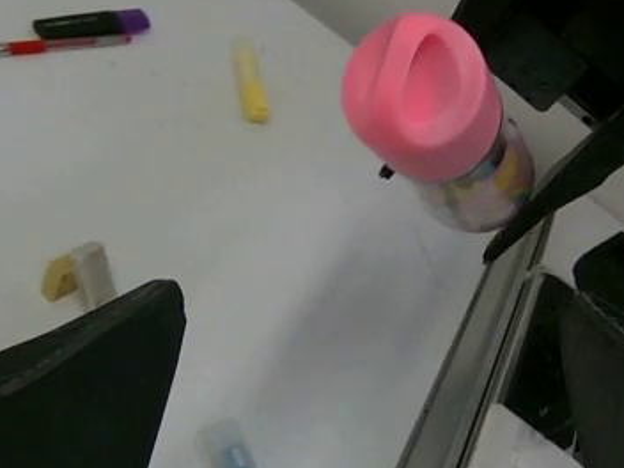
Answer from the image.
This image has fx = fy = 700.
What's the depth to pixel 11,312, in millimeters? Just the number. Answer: 471
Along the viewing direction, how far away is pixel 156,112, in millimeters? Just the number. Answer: 642
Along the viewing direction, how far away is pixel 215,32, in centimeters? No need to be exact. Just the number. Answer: 75
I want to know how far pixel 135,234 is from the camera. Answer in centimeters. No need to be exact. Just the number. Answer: 55
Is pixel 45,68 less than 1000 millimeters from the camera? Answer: yes
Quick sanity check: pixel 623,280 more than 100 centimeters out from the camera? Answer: no
